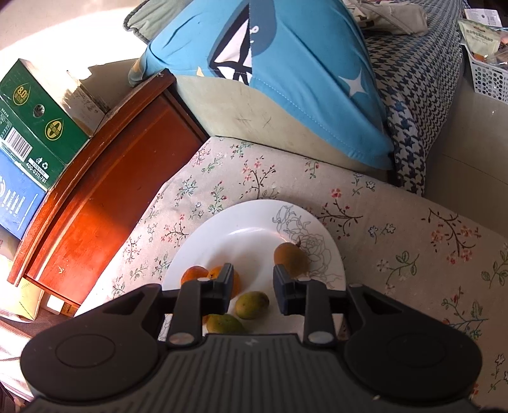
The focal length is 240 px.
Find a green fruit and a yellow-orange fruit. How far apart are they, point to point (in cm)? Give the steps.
Green fruit: pixel (251, 304), depth ≈ 18.5 cm
Yellow-orange fruit: pixel (290, 259), depth ≈ 18.6 cm
Difference in the image plane ≈ 4.9 cm
Depth difference = 18.6 − 18.5 = 0.1 cm
Straight-line distance = √(difference in the image plane² + depth difference²) = √(4.9² + 0.1²) = 4.9 cm
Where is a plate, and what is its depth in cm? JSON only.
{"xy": [254, 222], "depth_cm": 24.6}
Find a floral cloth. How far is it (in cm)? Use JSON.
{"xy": [396, 241], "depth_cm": 16.5}
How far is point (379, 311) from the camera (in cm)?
7.0
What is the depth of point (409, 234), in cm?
16.1
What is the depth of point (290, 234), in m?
0.214
